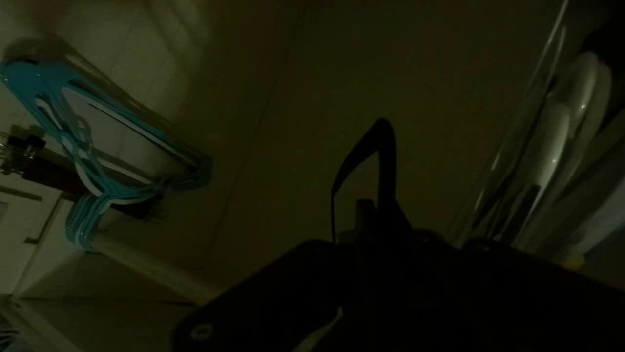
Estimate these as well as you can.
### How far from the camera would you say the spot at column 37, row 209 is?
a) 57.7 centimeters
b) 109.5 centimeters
a) 57.7 centimeters

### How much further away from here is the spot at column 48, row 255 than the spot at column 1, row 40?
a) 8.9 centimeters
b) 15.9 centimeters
a) 8.9 centimeters

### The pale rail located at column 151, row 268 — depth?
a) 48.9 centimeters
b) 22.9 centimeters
a) 48.9 centimeters

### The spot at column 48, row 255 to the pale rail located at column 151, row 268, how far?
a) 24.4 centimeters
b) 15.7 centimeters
a) 24.4 centimeters

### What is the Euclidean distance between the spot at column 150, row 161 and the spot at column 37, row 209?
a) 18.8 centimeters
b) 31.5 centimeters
a) 18.8 centimeters

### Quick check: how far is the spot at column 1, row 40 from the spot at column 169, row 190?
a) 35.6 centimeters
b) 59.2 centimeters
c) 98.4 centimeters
a) 35.6 centimeters

